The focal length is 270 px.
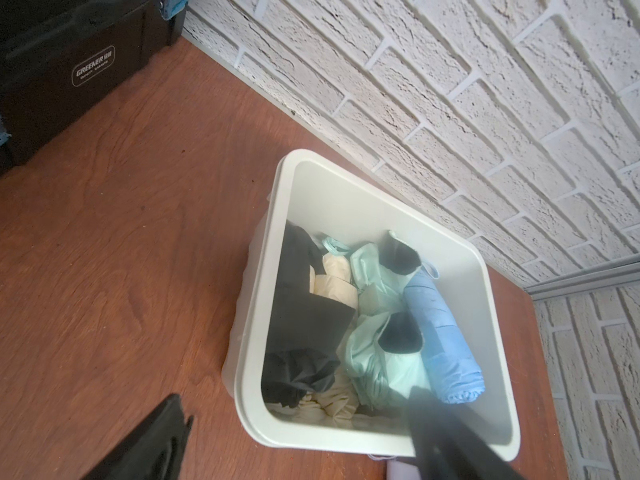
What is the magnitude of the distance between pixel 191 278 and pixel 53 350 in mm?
124

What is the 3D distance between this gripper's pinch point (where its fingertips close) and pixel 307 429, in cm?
8.5

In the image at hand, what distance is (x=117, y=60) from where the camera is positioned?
0.28 meters

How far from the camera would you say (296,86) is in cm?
48.0

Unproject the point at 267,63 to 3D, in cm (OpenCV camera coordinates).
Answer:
(-9.1, -28.1, 45.9)

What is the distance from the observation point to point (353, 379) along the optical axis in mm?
285

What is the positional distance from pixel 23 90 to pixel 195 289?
0.672ft

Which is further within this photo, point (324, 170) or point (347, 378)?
point (347, 378)

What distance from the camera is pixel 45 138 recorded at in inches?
9.64

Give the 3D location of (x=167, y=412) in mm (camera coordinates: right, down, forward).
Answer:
(-47, 49, 77)

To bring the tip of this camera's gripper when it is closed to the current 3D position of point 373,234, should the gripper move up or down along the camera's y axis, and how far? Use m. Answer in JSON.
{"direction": "up", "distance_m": 0.058}

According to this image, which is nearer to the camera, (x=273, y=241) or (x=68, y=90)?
(x=273, y=241)

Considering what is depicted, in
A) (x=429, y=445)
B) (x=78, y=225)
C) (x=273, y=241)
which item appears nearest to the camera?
(x=429, y=445)

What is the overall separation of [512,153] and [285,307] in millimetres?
527

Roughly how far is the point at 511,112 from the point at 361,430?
508mm

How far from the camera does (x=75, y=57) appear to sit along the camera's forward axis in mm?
224

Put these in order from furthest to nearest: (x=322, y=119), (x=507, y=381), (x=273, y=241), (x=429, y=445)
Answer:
(x=322, y=119)
(x=507, y=381)
(x=273, y=241)
(x=429, y=445)

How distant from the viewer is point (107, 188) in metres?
0.27

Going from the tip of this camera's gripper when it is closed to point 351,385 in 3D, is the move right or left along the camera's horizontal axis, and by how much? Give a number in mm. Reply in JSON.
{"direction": "right", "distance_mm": 39}

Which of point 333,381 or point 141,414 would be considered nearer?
point 333,381

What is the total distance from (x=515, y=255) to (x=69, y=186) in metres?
0.89

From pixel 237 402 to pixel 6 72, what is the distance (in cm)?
25.3

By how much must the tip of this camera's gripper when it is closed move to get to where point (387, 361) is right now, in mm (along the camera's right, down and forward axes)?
(66, 50, 151)

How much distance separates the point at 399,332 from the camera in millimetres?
268

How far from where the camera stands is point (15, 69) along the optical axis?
173 mm

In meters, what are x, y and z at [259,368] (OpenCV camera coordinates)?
(-0.036, 0.071, 0.155)

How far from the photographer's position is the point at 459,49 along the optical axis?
409mm
